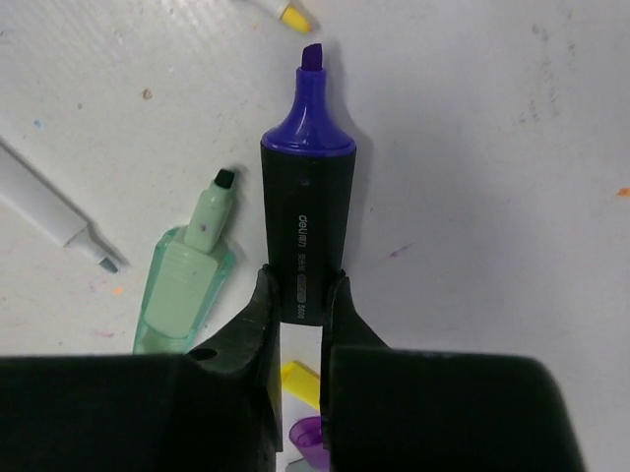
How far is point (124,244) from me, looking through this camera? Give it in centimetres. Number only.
14.8

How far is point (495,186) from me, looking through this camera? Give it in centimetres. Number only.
12.4

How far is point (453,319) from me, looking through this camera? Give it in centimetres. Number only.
16.0

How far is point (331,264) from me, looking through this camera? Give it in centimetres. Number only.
13.0

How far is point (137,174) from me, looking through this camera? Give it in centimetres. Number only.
13.0

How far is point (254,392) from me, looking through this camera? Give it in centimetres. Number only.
9.1

